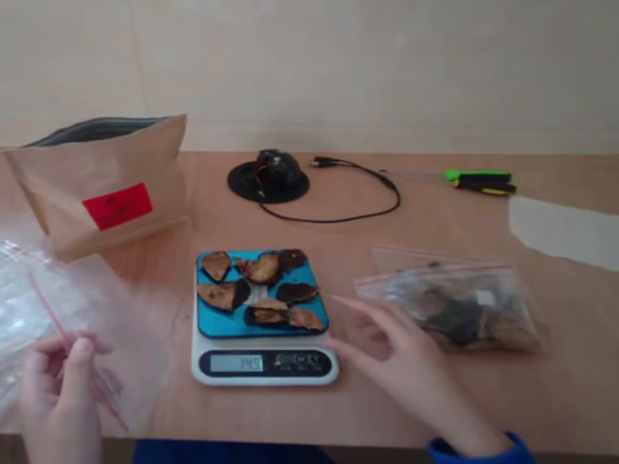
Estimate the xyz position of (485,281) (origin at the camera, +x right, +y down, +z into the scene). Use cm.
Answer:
(18.0, 6.5, 50.7)

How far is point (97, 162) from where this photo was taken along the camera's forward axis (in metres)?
0.329

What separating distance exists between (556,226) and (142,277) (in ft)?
1.792

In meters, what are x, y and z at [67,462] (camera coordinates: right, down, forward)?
(-0.142, 0.178, 0.236)

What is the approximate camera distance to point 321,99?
2.003ft

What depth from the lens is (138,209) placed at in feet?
1.383

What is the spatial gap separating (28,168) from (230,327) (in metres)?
0.273

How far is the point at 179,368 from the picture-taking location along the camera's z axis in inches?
15.17

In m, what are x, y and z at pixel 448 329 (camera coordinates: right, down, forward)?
(0.122, 0.118, 0.443)

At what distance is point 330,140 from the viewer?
686 millimetres

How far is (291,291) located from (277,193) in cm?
22.3

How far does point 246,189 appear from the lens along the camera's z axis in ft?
1.960

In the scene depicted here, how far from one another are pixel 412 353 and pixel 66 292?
0.326 meters

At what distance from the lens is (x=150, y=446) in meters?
0.393

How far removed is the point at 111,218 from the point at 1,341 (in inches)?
7.40

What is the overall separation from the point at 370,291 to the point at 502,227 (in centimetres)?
24.8

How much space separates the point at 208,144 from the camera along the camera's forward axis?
2.140 ft

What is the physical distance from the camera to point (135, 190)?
388 millimetres
